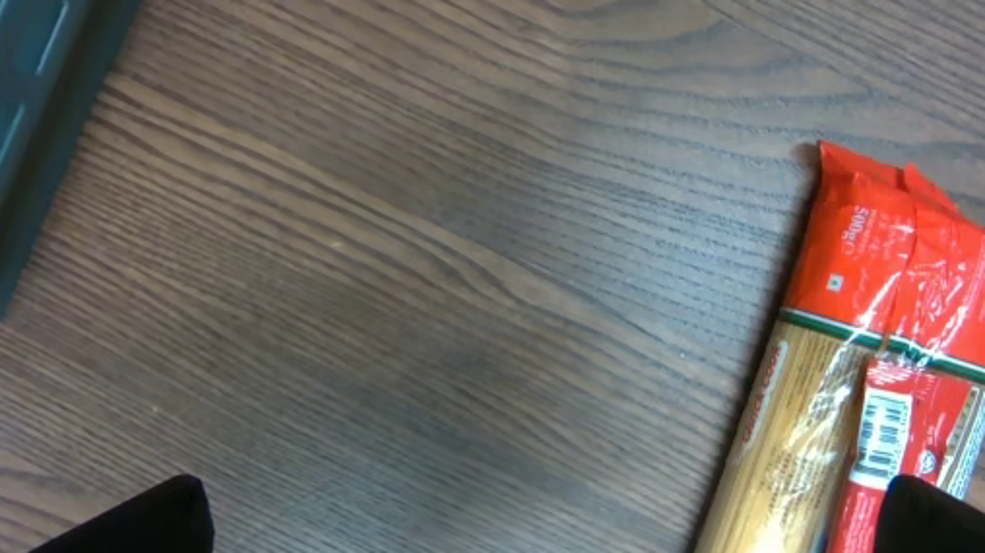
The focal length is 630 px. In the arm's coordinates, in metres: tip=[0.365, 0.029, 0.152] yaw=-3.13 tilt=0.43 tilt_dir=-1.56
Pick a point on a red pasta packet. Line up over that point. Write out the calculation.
Red pasta packet: pixel (947, 309)
Where the gripper would land: (532, 364)
Error right in the image ≈ 0.142 m
Error up in the image ≈ 0.025 m
Image right, in the arm's axes = (cos(yaw), sin(yaw)) = (cos(-3.13), sin(-3.13)) = (-1.000, -0.012)
Image up, in the arm's axes = (-sin(yaw), cos(yaw)) = (0.012, -1.000)
Move = error right * image right + error up * image up = 0.142 * (-1.000, -0.012) + 0.025 * (0.012, -1.000) = (-0.142, -0.027) m
New position = tip + move = (0.365, 0.029) + (-0.142, -0.027) = (0.223, 0.002) m
Distance to move = sqrt((-0.142)^2 + (-0.027)^2) = 0.145 m
Lined up before the move (within 0.02 m)? 0.145 >= 0.02, so no
